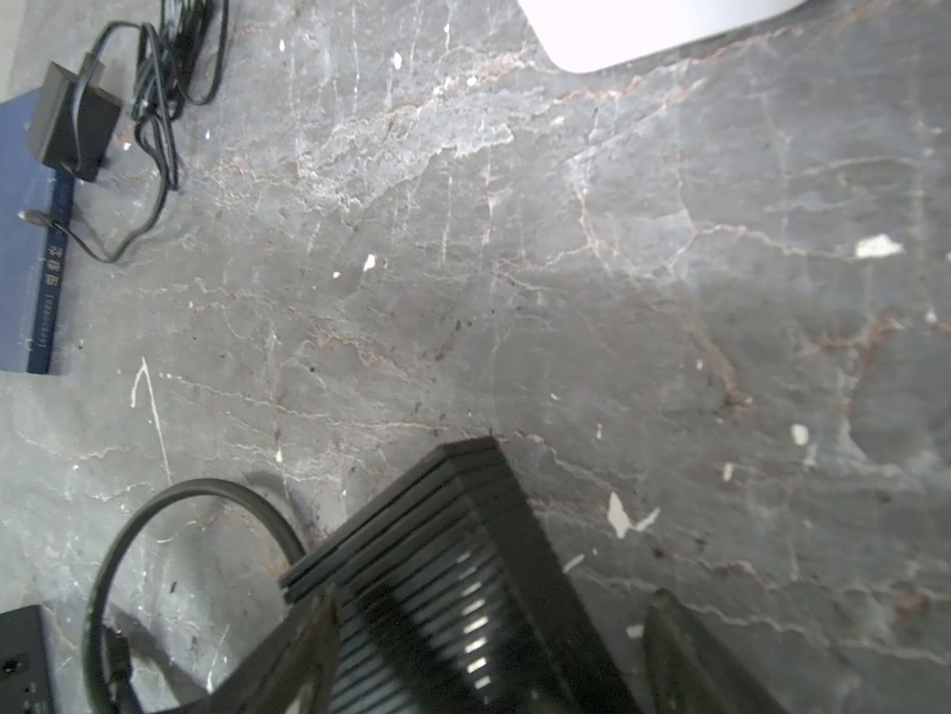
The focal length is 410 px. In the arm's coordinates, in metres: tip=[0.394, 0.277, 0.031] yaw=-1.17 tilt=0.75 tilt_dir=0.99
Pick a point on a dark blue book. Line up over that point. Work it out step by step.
Dark blue book: at (13, 256)
Going straight down, the gripper lands at: (488, 608)
Error right in the image ≈ -0.369 m
Error up in the image ≈ 0.150 m
Image right, in the arm's axes = (cos(yaw), sin(yaw)) = (cos(-1.17), sin(-1.17)) = (0.390, -0.921)
Image up, in the arm's axes = (-sin(yaw), cos(yaw)) = (0.921, 0.390)
Move = error right × image right + error up × image up = -0.369 × (0.390, -0.921) + 0.150 × (0.921, 0.390) = (-0.006, 0.398) m
New position = tip + move = (0.394, 0.277) + (-0.006, 0.398) = (0.388, 0.675) m
Distance to move = √((-0.006)² + 0.398²) = 0.398 m
Lined up already (within 0.02 m)? 0.398 ≥ 0.02, so no
